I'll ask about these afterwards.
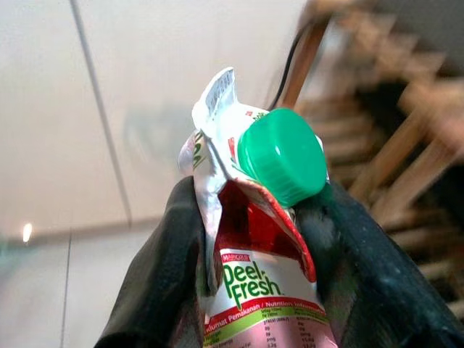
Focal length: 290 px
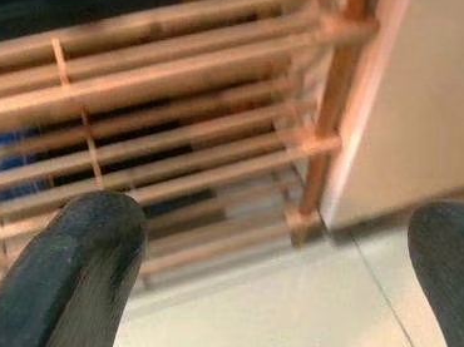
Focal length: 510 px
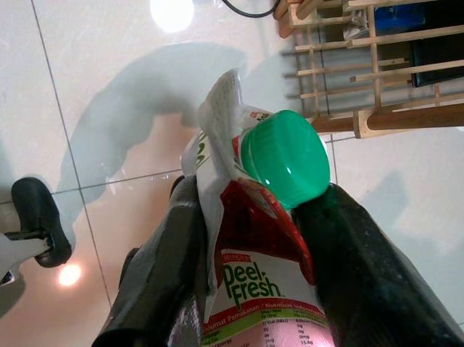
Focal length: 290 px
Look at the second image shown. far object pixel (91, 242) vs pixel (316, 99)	pixel (316, 99)
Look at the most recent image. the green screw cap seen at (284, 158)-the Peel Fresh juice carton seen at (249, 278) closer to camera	the green screw cap
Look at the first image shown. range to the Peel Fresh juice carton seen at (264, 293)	8.3 cm
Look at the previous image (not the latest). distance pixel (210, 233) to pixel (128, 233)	76.6 cm
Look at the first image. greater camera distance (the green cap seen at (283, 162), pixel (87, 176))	pixel (87, 176)
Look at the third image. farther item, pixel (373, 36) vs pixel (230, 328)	pixel (373, 36)
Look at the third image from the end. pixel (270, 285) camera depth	8.4 cm
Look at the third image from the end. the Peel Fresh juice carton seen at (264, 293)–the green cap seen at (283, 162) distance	3.9 cm
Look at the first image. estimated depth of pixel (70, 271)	74.1 cm
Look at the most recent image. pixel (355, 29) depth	49.0 cm
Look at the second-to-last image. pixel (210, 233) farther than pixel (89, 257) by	77.9 cm
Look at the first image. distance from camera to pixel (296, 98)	49.7 cm
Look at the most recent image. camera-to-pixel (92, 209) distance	62.2 cm
